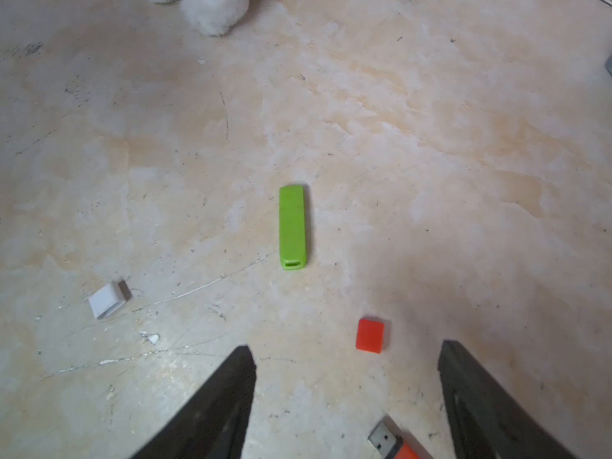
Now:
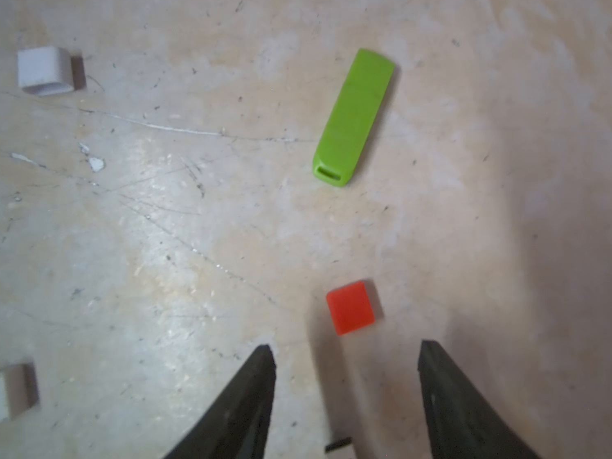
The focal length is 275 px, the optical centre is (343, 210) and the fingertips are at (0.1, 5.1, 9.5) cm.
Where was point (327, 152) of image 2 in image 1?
[286, 252]
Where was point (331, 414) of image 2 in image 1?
[362, 414]
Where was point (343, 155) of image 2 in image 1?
[296, 249]
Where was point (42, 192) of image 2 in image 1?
[126, 376]
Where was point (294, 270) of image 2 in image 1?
[298, 333]
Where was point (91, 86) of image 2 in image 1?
[135, 294]
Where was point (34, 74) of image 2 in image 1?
[103, 305]
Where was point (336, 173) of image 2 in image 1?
[296, 261]
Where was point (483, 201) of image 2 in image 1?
[388, 228]
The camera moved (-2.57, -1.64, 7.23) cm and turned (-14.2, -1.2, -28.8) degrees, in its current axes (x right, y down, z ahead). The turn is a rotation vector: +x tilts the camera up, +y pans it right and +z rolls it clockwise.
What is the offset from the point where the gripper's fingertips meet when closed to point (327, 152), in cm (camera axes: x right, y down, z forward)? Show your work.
Same point in image 1: (286, 252)
Lens distortion: small
Without the rotation = (286, 252) rotated by (14.2, 1.2, 28.8) degrees = (295, 155)
Disparity in x = 295 - 327 = -32 px
Pixels from centre = 295 - 343 = -48 px
Depth = (focal length × move right - pixels from centre × move ahead) / disparity = (275 × (-2.57) - (-48) × 7.23) / (-32) = (-706.75 - (-347.04)) / (-32) = -359.71 / (-32) = 11.2 cm
Right of the camera ≈ -0.7 cm
Down from the camera ≈ -2.2 cm
From the fingertips = (right, down, depth) - fingertips = (-0.7, -2.2, 11.2) - (0.1, 5.1, 9.5) = (-0.8, -7.3, 1.7) cm
Between the fingers? no
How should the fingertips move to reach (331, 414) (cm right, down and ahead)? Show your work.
Same point in image 1: (362, 414)
Lens distortion: small
Without the rotation = (362, 414) rotated by (14.2, 1.2, 28.8) degrees = (293, 313)
Disparity in y = 313 - 414 = -101 px
Pixels from centre = 313 - 210 = 103 px
Depth = (focal length × move down - pixels from centre × move ahead) / disparity = (275 × (-1.64) - 103 × 7.23) / (-101) = (-451 - 744.69) / (-101) = -1195.69 / (-101) = 11.8 cm
Right of the camera ≈ -0.6 cm
Down from the camera ≈ 8.1 cm
From the fingertips = (right, down, depth) - fingertips = (-0.6, 8.1, 11.8) - (0.1, 5.1, 9.5) = (-0.7, 3.0, 2.3) cm
Between the fingers? no
